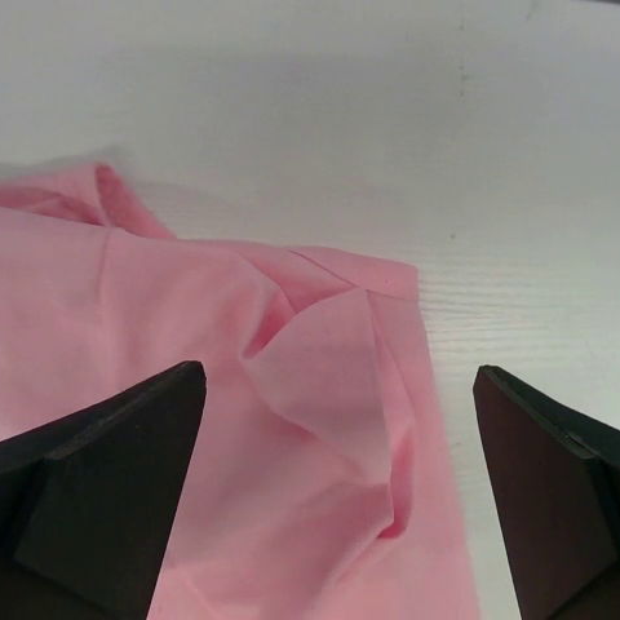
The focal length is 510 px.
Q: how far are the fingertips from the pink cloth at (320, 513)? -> 9.1 cm
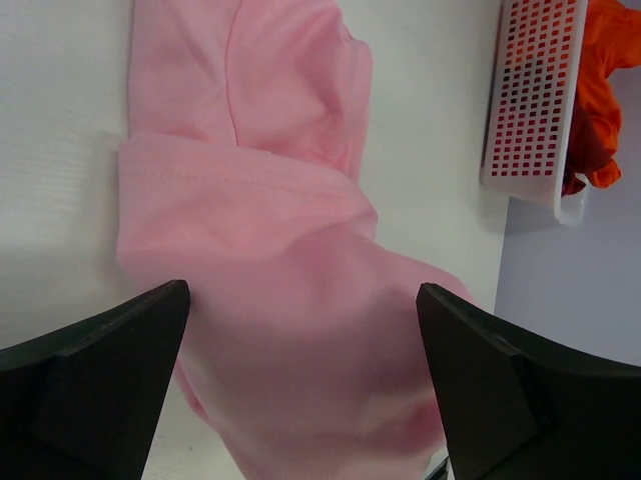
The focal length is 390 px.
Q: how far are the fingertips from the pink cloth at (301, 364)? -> 2.7 cm
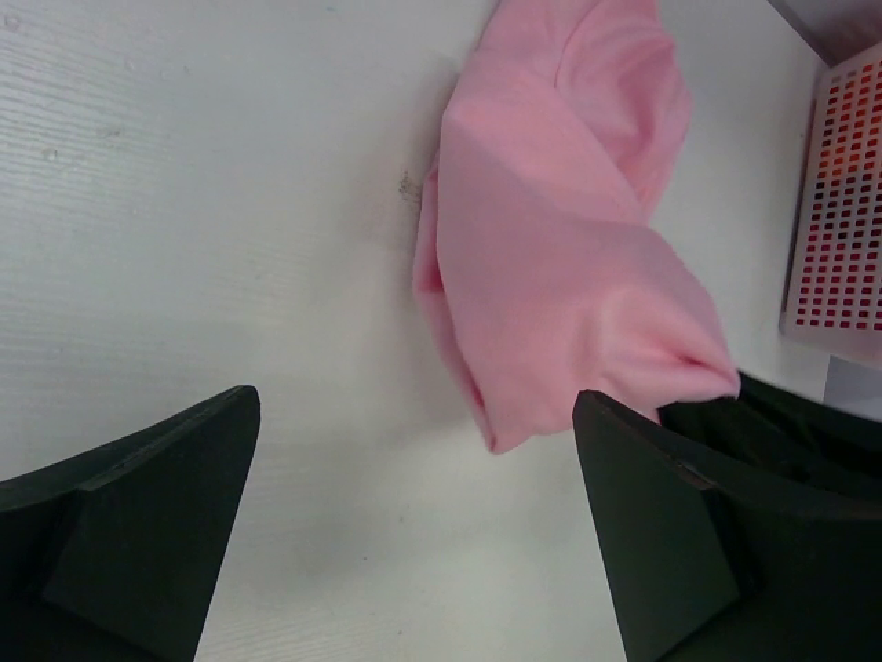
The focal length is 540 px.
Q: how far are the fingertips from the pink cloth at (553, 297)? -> 7.4 cm
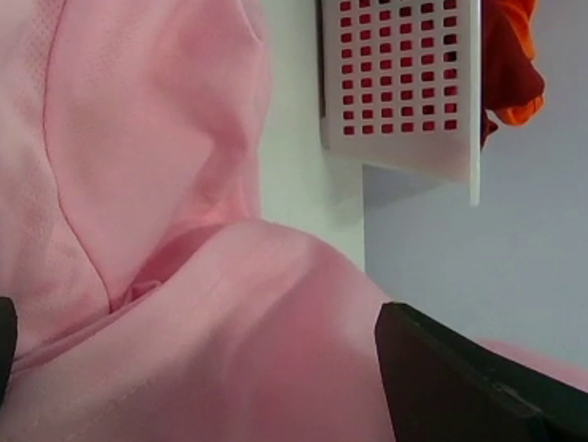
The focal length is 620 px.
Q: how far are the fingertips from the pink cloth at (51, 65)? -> 6.9 cm
